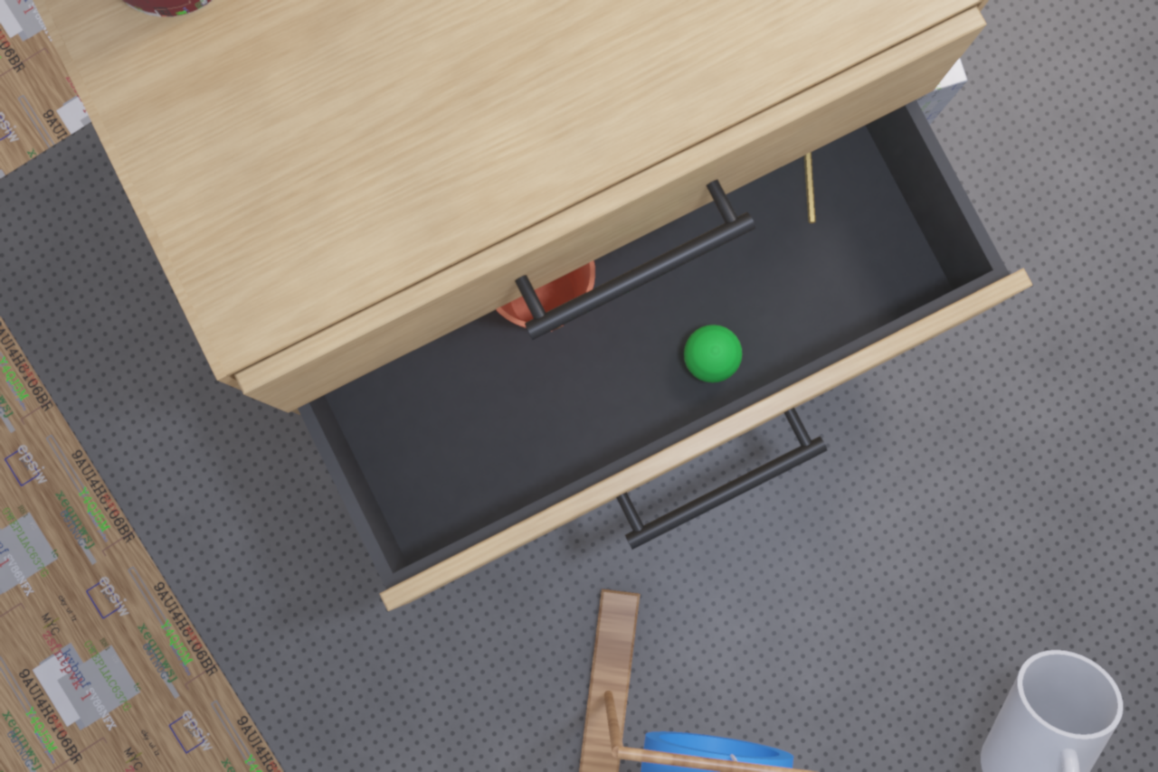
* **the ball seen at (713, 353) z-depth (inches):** 43
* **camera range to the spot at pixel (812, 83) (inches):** 34
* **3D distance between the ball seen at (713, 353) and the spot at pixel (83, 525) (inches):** 54
